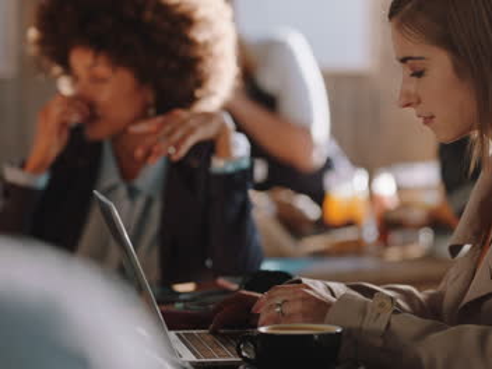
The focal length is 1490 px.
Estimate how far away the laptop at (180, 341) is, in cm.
202.4
